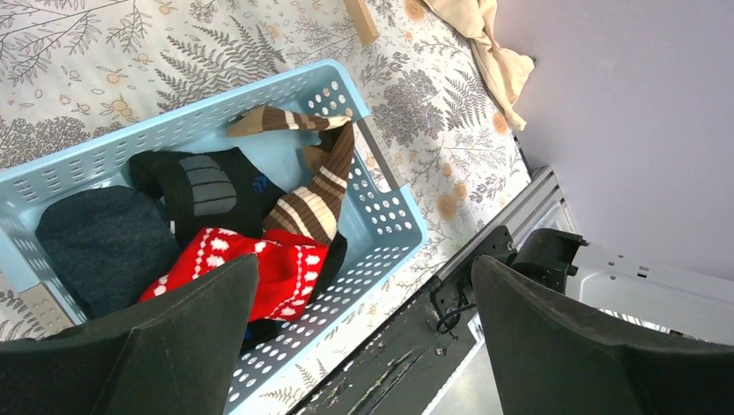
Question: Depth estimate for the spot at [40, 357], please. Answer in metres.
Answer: 0.052 metres.

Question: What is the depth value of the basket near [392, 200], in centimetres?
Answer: 40.2 centimetres.

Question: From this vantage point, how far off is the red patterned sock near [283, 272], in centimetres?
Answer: 30.8 centimetres.

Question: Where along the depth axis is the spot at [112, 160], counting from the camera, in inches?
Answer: 11.2 inches.

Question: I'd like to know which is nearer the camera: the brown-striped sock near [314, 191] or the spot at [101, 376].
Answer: The spot at [101, 376].

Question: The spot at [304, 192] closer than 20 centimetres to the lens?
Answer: No.

